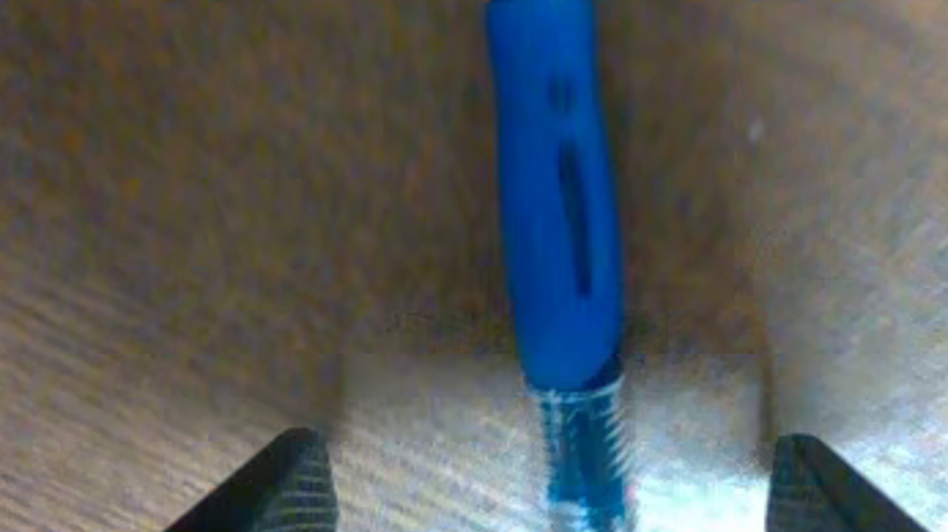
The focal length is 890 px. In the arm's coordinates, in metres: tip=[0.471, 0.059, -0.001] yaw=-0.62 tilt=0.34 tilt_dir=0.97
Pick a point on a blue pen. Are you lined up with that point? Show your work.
Blue pen: pixel (554, 174)
Going straight down, the gripper lands at: (549, 467)
Gap right in the picture ~ 0.001 m
Gap up in the picture ~ 0.031 m
Picture right, in the arm's axes = (cos(yaw), sin(yaw)) = (cos(-0.62), sin(-0.62)) = (0.814, -0.581)
Picture up, in the arm's axes = (-sin(yaw), cos(yaw)) = (0.581, 0.814)
Move = gap right * picture right + gap up * picture up = 0.001 * (0.814, -0.581) + 0.031 * (0.581, 0.814) = (0.019, 0.025) m
Target = tip + move = (0.471, 0.059) + (0.019, 0.025) = (0.490, 0.084) m
Length of the move = sqrt(0.019**2 + 0.025**2) = 0.031 m
Lined up (within 0.02 m)? 0.031 >= 0.02, so no
